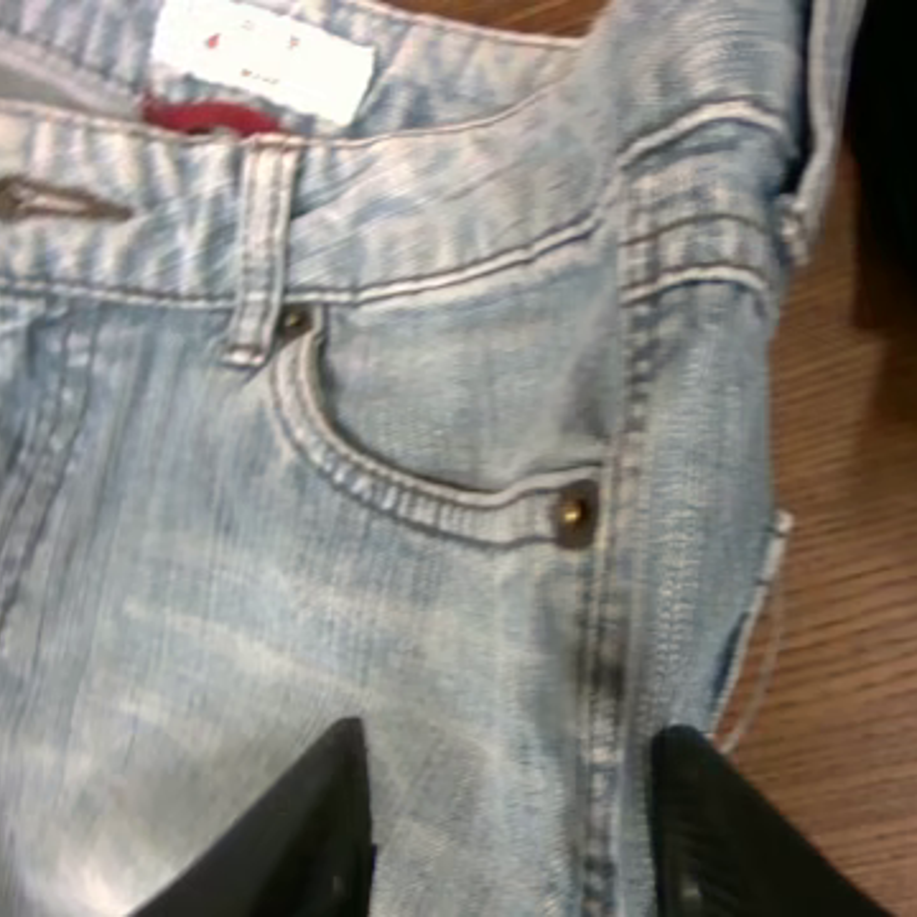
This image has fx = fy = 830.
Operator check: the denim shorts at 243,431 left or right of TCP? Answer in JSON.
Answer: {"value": "left"}
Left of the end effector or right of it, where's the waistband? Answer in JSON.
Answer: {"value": "right"}
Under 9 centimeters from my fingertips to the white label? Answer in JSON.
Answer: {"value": false}
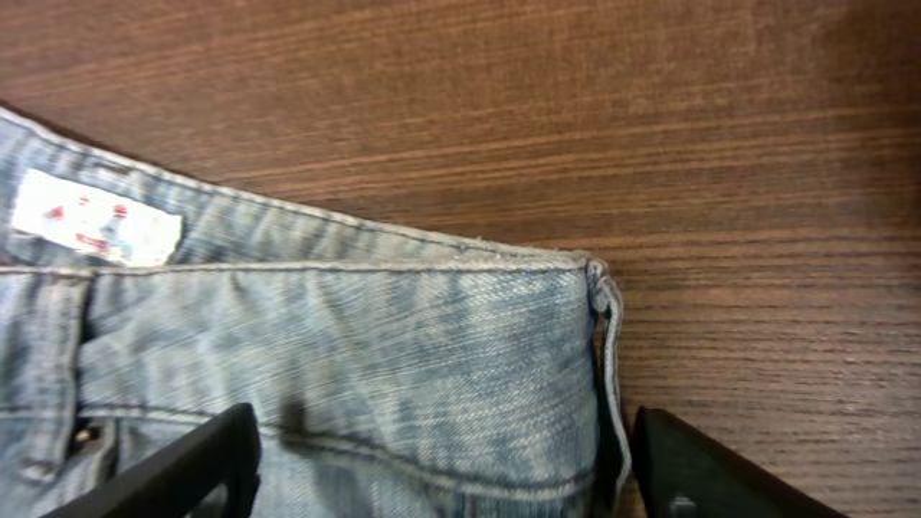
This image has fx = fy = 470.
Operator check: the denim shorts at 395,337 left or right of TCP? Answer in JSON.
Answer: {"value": "left"}
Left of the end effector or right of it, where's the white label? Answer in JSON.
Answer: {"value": "left"}
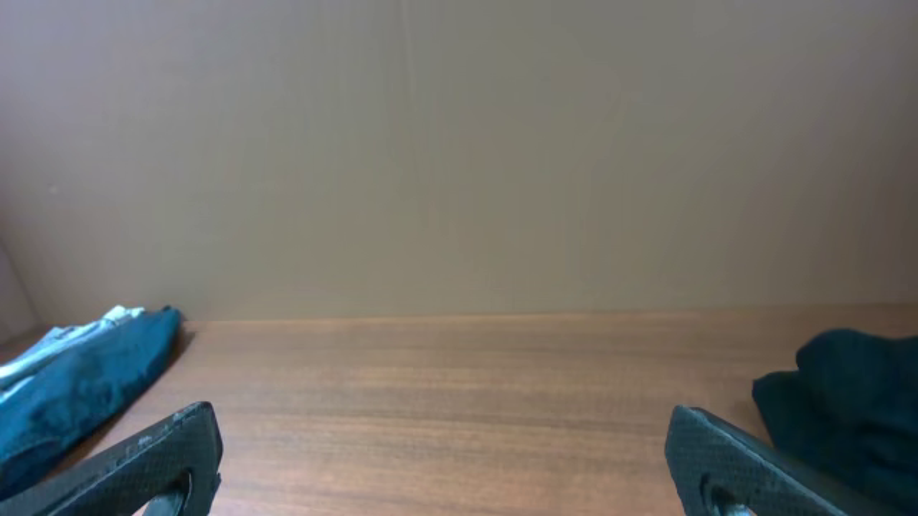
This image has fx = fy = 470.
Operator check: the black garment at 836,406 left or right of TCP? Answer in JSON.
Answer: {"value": "right"}
